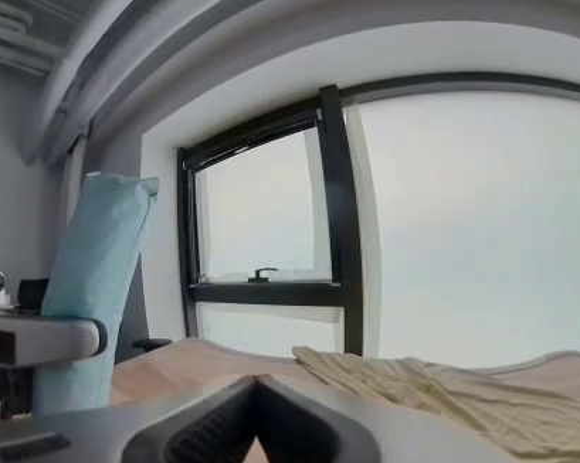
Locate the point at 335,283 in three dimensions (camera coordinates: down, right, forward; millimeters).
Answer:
(211, 190, 867)

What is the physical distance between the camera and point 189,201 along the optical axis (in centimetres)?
120.0

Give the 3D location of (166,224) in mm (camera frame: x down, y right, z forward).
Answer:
(-58, -689, 1089)

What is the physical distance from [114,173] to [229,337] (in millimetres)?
1274

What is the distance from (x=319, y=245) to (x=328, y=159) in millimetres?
375

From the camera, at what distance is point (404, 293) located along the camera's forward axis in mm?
826

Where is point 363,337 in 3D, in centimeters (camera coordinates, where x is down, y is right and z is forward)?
(40.4, 30.1, 76.8)

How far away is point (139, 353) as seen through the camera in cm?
85.5

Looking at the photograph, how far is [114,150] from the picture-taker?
3.729 ft

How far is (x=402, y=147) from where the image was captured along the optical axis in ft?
2.93

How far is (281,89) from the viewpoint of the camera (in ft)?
3.04

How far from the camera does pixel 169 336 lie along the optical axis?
957mm

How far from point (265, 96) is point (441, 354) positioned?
137.3 cm

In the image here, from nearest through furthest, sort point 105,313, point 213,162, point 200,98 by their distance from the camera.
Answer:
point 105,313 → point 200,98 → point 213,162

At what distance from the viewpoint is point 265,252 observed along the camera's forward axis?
42.31 inches

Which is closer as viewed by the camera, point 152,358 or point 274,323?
point 152,358

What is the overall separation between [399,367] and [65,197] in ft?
6.53

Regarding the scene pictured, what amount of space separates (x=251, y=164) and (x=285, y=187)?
0.796ft

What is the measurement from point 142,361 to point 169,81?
1.35 meters

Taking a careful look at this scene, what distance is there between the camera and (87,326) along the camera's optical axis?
3.32 inches

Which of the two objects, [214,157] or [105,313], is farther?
[214,157]

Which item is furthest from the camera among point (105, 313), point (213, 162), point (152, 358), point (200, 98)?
point (213, 162)
